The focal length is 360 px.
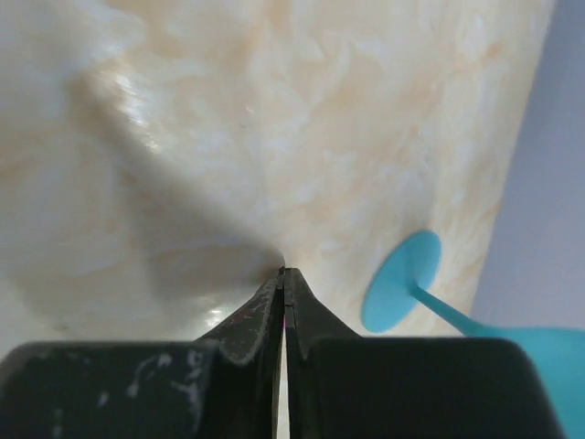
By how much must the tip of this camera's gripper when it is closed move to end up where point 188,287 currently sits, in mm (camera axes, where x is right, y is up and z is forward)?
(-33, -3, -21)

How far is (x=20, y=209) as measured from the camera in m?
0.09

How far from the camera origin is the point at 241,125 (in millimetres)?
114

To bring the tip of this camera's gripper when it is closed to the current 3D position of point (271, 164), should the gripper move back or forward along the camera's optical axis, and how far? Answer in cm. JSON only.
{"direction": "back", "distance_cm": 2.2}

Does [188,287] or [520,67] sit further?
[520,67]

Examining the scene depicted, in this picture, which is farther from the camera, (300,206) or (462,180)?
(462,180)

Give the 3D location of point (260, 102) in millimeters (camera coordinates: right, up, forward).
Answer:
(-10, 38, 114)

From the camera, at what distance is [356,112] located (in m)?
0.14

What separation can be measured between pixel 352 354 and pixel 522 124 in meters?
0.28

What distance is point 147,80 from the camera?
0.09m

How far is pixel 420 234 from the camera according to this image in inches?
8.56

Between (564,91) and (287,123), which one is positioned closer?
(287,123)

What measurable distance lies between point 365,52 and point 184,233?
92 mm

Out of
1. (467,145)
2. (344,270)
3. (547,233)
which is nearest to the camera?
(344,270)

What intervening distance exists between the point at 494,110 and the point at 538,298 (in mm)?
235

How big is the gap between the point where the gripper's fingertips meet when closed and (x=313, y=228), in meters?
0.02

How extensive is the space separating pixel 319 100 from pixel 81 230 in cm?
8.7

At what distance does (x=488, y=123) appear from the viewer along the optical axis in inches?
8.42

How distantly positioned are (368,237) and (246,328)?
0.11 metres

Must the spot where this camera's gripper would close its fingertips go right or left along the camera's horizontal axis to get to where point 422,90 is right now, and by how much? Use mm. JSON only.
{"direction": "right", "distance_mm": 63}

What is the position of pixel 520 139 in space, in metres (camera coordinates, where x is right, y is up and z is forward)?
(0.170, 0.062, 0.264)

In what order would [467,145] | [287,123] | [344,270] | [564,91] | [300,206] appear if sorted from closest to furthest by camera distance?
1. [287,123]
2. [300,206]
3. [344,270]
4. [467,145]
5. [564,91]

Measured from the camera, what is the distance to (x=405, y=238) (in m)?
0.21

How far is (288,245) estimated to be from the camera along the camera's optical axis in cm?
15.1

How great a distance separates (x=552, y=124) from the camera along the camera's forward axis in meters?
0.26

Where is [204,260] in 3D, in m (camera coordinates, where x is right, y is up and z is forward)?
(-0.031, -0.013, 0.127)

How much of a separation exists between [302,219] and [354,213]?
0.106 feet
